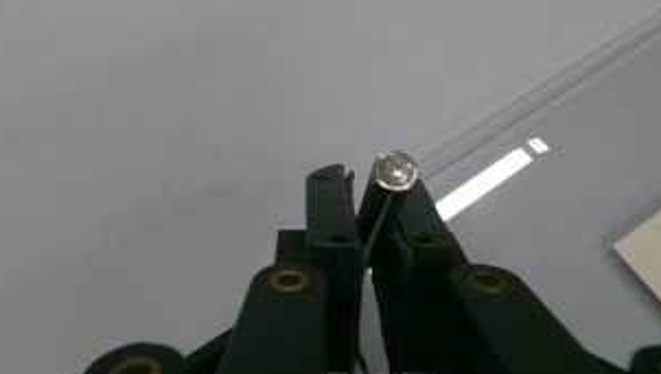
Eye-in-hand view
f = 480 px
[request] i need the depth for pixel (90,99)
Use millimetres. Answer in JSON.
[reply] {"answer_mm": 147}
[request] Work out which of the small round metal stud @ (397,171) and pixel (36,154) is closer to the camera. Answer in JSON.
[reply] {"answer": "small round metal stud @ (397,171)"}
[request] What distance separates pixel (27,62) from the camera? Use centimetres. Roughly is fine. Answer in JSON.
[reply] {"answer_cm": 15}
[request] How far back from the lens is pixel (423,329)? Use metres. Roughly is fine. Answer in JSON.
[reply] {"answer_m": 0.08}
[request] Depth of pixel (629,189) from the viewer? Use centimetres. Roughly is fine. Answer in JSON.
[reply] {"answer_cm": 15}
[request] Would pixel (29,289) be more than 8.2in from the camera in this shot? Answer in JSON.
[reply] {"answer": false}
